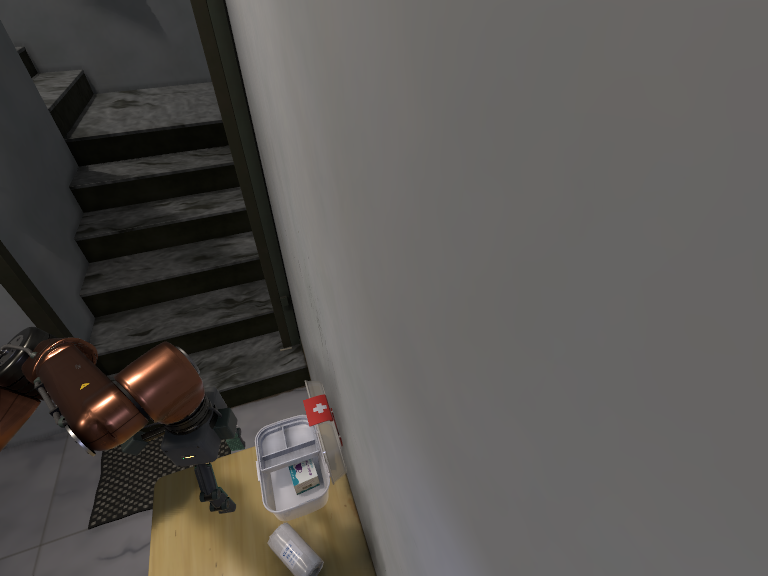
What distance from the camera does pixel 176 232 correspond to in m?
2.26

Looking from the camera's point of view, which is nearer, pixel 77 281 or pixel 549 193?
pixel 549 193

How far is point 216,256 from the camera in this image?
2220 mm

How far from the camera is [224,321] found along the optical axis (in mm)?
2064

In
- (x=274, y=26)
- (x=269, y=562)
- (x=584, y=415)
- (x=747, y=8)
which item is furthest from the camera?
(x=269, y=562)

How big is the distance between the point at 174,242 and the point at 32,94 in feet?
3.15

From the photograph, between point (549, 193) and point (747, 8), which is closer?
point (747, 8)

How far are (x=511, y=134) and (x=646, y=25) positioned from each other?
3.5cm

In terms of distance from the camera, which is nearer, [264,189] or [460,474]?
[460,474]

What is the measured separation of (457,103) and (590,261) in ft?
0.19

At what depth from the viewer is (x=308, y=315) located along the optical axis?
3.165 feet

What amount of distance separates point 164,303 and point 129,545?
1.12 meters

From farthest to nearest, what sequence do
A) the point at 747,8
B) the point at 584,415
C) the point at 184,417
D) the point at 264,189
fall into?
the point at 264,189 > the point at 184,417 > the point at 584,415 > the point at 747,8

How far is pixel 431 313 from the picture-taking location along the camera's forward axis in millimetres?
168

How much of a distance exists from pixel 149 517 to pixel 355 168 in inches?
78.66

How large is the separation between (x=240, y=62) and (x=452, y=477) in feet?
4.26

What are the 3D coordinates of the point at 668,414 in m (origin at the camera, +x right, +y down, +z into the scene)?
(0.049, 0.022, 0.069)

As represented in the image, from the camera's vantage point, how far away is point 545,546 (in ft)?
0.40

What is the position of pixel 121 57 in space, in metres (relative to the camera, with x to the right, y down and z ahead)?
(-1.891, -1.660, 2.900)

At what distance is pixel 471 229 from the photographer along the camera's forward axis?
11.9 centimetres

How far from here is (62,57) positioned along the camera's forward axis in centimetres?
279.1

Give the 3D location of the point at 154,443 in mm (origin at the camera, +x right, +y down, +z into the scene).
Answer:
(-1085, 735, 1904)

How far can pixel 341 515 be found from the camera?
3.008 feet
